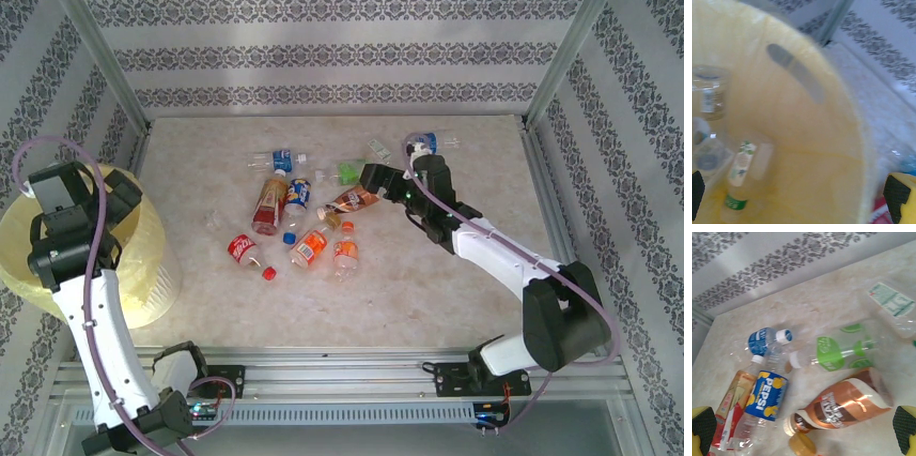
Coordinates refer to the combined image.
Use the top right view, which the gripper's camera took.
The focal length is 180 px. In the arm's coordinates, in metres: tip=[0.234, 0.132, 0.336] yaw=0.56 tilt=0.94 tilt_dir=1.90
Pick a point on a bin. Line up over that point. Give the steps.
Bin: pixel (832, 140)
Going straight down, the gripper lands at: (746, 194)
Offset right in the picture ≈ 0.064 m
Offset up in the picture ≈ 0.047 m
Picture right, in the arm's axes = (cos(yaw), sin(yaw)) = (cos(0.56), sin(0.56)) = (0.847, 0.531)
Picture up, in the arm's axes = (-sin(yaw), cos(yaw)) = (-0.531, 0.847)
Move = offset right * picture right + offset up * picture up = 0.064 * (0.847, 0.531) + 0.047 * (-0.531, 0.847) = (0.029, 0.074) m
Target = tip + move = (0.234, 0.132) + (0.029, 0.074) = (0.263, 0.206) m
Distance to move = sqrt(0.029^2 + 0.074^2) = 0.079 m
Lined up before the move (within 0.02 m)? 0.079 >= 0.02, so no
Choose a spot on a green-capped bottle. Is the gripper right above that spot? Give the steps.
Green-capped bottle: pixel (741, 179)
Going straight down, the gripper lands at: (746, 194)
Offset right in the picture ≈ -0.013 m
Offset up in the picture ≈ 0.023 m
Picture right, in the arm's axes = (cos(yaw), sin(yaw)) = (cos(0.56), sin(0.56)) = (0.847, 0.531)
Picture up, in the arm's axes = (-sin(yaw), cos(yaw)) = (-0.531, 0.847)
Move = offset right * picture right + offset up * picture up = -0.013 * (0.847, 0.531) + 0.023 * (-0.531, 0.847) = (-0.023, 0.013) m
Target = tip + move = (0.234, 0.132) + (-0.023, 0.013) = (0.211, 0.145) m
Distance to move = sqrt((-0.023)^2 + 0.013^2) = 0.026 m
Lined up (within 0.02 m)? 0.026 >= 0.02, so no
